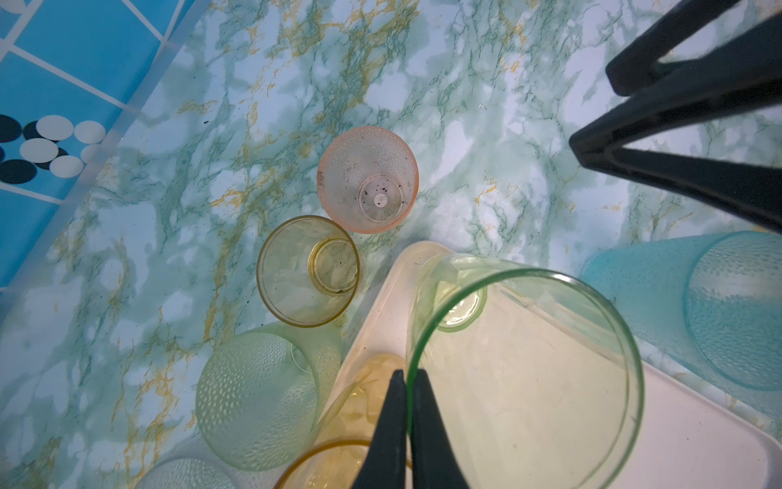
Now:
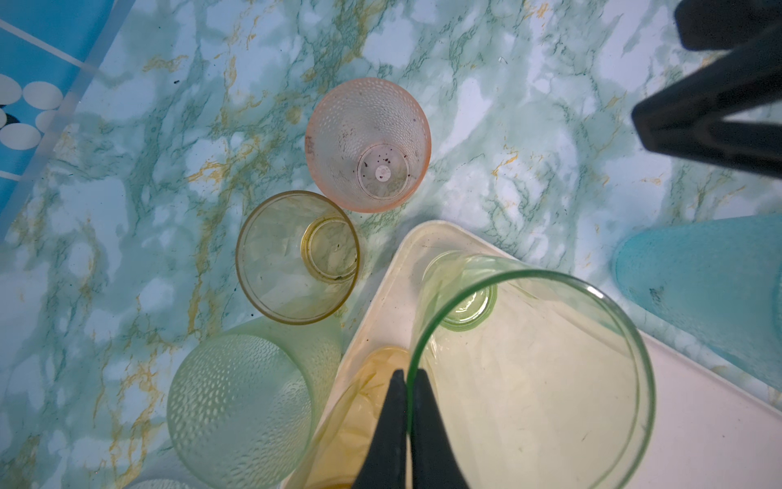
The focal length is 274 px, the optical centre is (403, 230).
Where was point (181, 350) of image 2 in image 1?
[196, 357]
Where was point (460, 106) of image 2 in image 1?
[447, 144]
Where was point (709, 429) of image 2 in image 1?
[675, 432]
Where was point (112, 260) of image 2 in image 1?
[140, 274]
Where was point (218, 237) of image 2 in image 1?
[235, 255]
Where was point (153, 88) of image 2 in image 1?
[186, 127]
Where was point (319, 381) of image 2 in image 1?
[324, 374]
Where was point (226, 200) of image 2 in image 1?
[244, 223]
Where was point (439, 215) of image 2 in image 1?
[429, 236]
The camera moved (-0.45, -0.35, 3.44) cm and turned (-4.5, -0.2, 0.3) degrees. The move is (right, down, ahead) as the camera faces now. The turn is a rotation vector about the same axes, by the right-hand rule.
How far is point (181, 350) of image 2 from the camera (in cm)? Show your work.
Match in image 1: (196, 357)
Lens distortion: small
With the camera's turn undone = (196, 357) rotated by (4.5, 0.2, -0.3) degrees = (205, 332)
Shift in x = 205 - 181 = 24 px
Pixels from centre = 205 - 403 = -198 px
Depth = (focal length * move right - pixels from centre * move ahead) / shift = (274 * (-0.45) - (-198) * 3.44) / 24 = (-123.3 - (-681.12)) / 24 = 557.82 / 24 = 23.2 cm
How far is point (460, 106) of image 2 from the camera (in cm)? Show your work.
Match in image 1: (447, 144)
Lens distortion: small, but non-square pixels can throw off triangulation
Depth: about 23.6 cm
